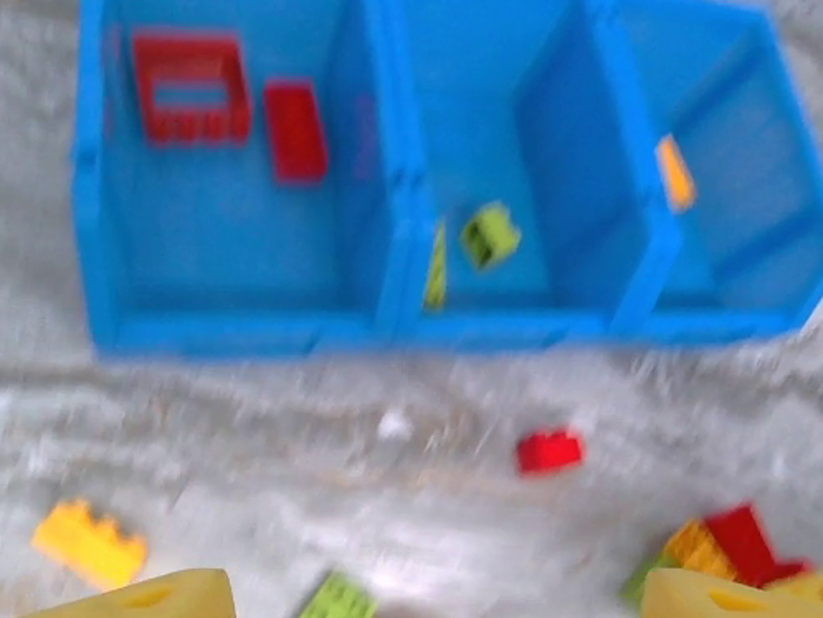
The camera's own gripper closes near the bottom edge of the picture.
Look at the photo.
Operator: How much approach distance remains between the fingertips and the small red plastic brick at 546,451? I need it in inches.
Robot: 10.4 in
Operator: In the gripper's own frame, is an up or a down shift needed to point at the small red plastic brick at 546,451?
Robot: down
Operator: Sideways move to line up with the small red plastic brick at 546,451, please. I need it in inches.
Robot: 2.7 in to the right
